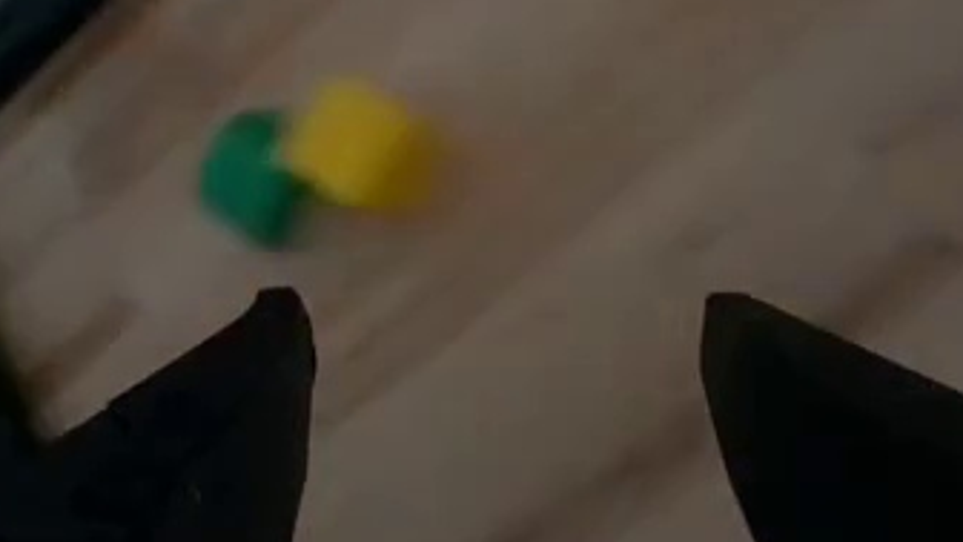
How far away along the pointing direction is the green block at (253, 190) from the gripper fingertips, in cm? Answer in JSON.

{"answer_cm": 16.5}

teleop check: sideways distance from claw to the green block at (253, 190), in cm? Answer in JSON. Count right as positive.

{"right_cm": -6.6}

